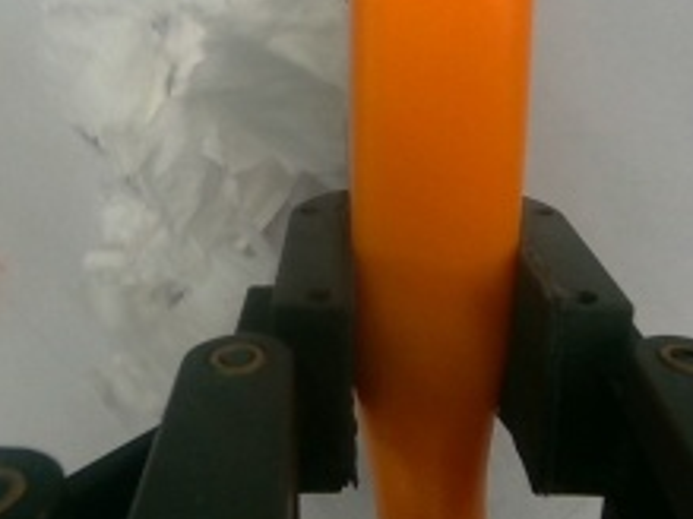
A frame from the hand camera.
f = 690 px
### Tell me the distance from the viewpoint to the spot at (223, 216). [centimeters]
~18.0 cm.

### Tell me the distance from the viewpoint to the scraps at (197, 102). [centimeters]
~18.3 cm.

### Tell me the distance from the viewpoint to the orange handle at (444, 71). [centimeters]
~8.0 cm.

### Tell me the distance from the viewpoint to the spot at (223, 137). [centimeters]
~18.1 cm.

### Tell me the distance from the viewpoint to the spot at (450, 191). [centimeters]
~8.4 cm.

